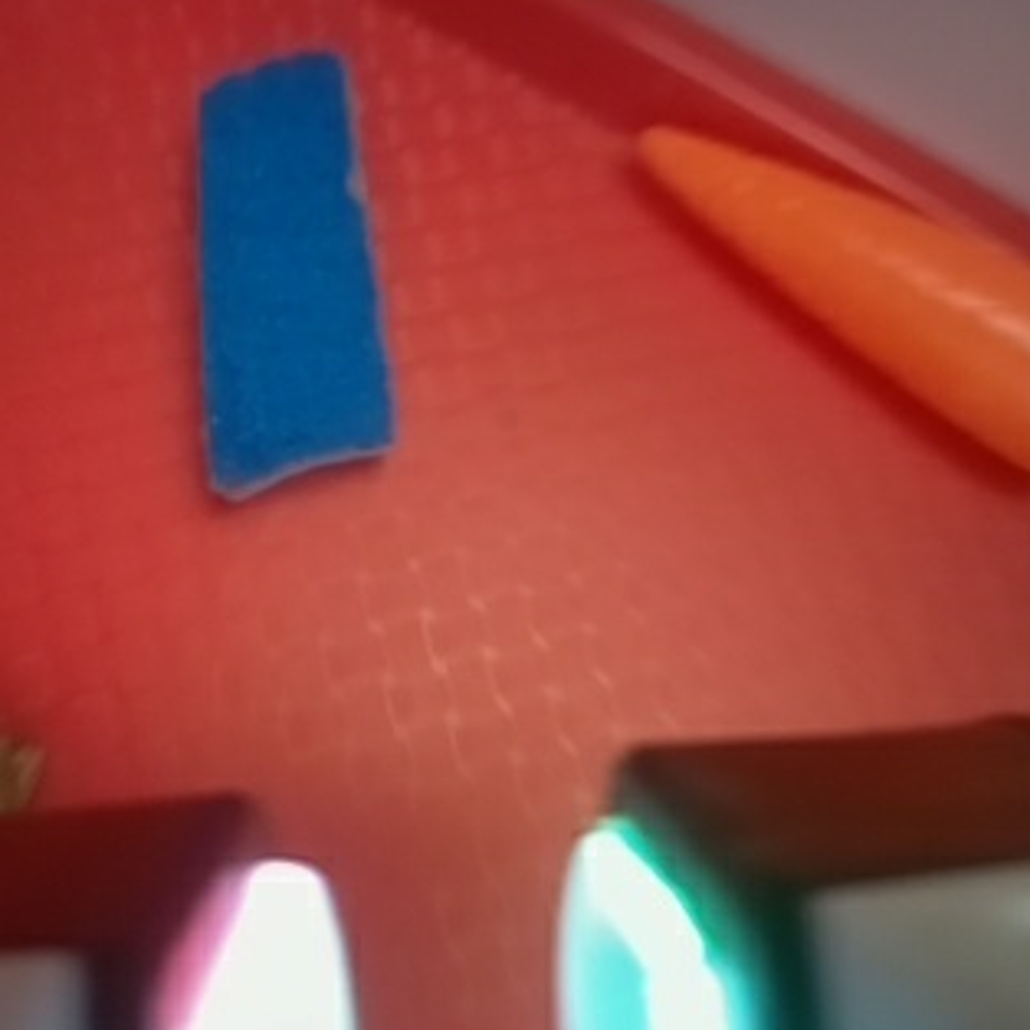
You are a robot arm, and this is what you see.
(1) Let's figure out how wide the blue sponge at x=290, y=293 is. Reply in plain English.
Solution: 2.8 cm, roughly.
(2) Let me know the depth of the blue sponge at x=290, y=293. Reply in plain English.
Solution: Looks like 17.7 cm.
